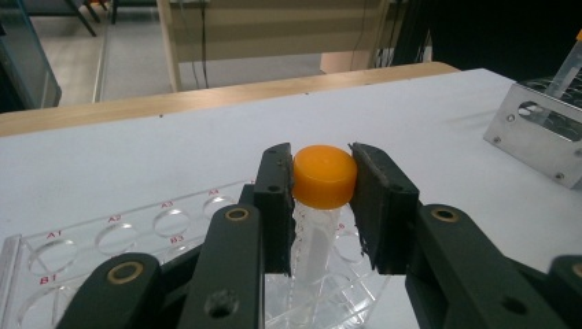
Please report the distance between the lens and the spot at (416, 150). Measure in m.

Estimated at 0.338 m.

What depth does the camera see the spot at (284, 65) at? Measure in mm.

Close to 2411 mm.

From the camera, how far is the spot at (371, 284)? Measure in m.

I'd say 0.200 m.

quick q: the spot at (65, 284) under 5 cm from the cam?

No

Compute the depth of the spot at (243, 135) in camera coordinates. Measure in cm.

Close to 33.6 cm.

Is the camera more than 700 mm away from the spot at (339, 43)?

Yes

